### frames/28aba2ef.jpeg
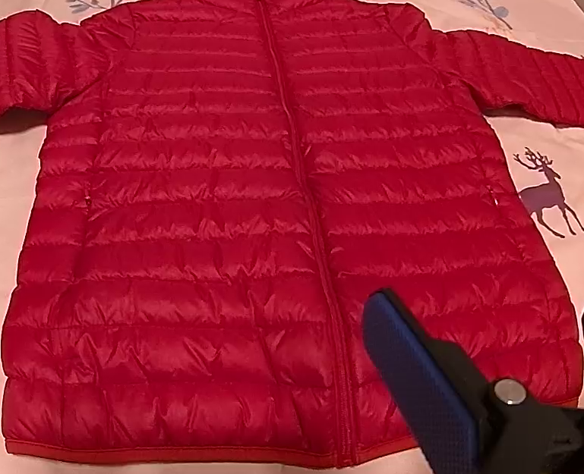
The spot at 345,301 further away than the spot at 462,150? nope
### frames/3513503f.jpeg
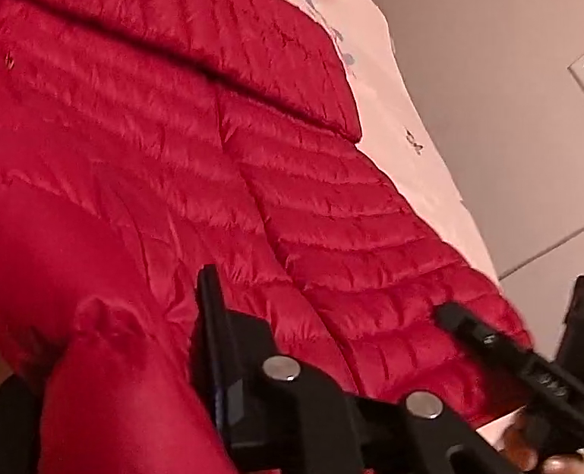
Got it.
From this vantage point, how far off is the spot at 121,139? 22.2 cm
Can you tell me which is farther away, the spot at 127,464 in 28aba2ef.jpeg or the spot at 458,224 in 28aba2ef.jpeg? the spot at 458,224 in 28aba2ef.jpeg
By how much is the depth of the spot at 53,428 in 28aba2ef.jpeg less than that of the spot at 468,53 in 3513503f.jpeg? 108.7 cm
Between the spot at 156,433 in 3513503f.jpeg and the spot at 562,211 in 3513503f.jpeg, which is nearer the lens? the spot at 156,433 in 3513503f.jpeg
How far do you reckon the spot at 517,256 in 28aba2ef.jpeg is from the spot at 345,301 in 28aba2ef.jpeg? 14.4 cm
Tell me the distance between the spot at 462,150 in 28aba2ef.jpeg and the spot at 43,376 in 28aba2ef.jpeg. 36.0 cm
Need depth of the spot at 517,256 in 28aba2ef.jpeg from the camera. 32.5 cm
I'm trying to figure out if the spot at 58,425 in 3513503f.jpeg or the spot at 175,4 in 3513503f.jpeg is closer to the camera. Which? the spot at 58,425 in 3513503f.jpeg
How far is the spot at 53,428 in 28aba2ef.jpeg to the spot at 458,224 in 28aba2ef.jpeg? 30.0 cm
